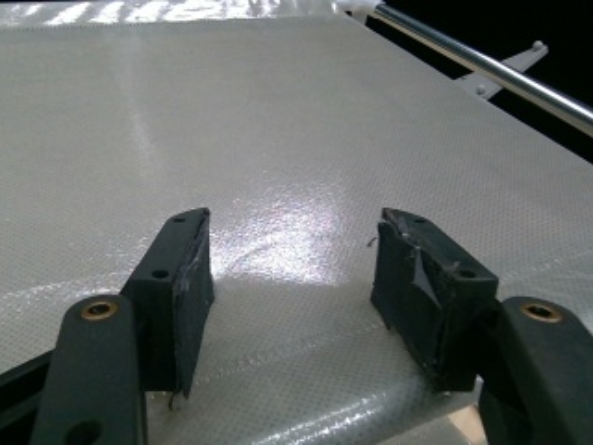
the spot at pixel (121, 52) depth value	322 millimetres
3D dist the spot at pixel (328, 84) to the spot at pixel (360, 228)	163 millimetres
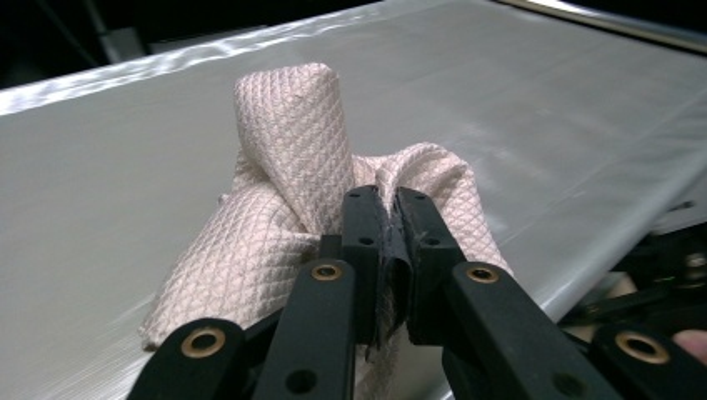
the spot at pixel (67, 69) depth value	1792 millimetres
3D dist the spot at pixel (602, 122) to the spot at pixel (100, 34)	2034 millimetres
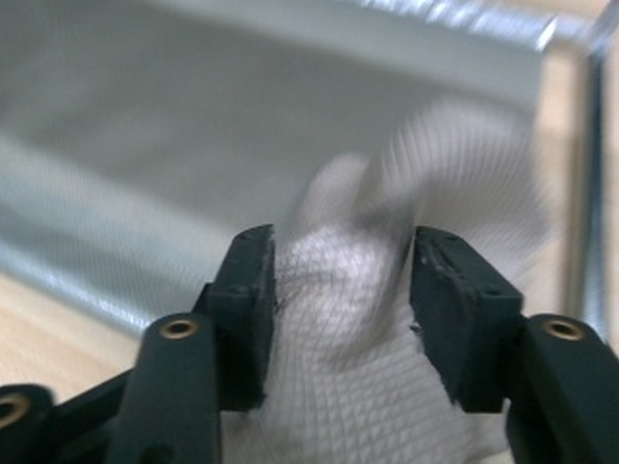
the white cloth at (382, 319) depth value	106 millimetres
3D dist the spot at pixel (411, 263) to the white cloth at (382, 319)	22 millimetres
